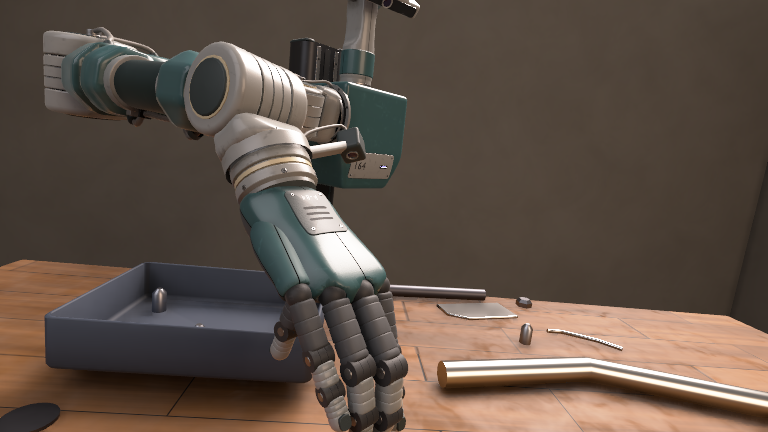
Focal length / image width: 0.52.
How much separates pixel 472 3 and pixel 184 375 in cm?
218.5

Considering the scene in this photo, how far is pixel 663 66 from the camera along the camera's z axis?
2.184 m

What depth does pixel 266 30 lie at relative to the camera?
2032 millimetres

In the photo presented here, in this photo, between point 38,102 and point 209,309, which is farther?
point 38,102

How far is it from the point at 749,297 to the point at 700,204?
605 mm

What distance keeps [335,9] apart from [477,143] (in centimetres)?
99.0

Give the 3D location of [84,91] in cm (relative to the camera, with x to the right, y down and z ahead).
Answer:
(-30.0, -12.5, 41.0)

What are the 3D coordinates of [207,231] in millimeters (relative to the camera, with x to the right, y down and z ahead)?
(-936, 82, 2172)

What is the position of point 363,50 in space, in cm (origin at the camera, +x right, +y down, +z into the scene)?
(-4.3, -35.0, 86.5)

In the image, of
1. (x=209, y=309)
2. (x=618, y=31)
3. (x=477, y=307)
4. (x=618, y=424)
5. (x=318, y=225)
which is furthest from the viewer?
(x=618, y=31)

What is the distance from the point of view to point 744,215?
2350 mm

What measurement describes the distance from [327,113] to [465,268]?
5.463ft

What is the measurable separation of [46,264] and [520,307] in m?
0.805

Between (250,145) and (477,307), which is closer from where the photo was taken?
(250,145)

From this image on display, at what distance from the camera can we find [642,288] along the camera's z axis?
7.819 ft

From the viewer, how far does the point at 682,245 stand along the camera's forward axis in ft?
7.729

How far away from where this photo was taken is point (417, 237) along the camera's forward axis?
2.250m

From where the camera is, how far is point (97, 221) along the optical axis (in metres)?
2.128

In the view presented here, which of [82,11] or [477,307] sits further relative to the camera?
[82,11]

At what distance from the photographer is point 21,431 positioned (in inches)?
12.34

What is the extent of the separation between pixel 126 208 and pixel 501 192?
198.5 centimetres

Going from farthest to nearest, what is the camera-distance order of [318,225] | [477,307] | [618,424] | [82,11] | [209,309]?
1. [82,11]
2. [477,307]
3. [209,309]
4. [618,424]
5. [318,225]

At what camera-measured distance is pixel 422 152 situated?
2.177 m
